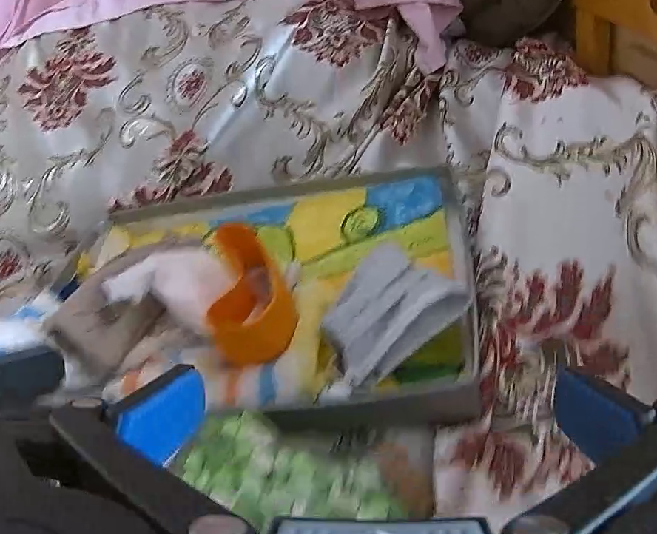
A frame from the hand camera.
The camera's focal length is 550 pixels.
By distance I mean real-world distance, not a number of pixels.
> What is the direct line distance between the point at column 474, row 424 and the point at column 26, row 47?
~779 millimeters
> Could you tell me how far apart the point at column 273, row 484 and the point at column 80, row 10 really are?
~730 millimeters
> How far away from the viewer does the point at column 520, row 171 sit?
~381 millimeters
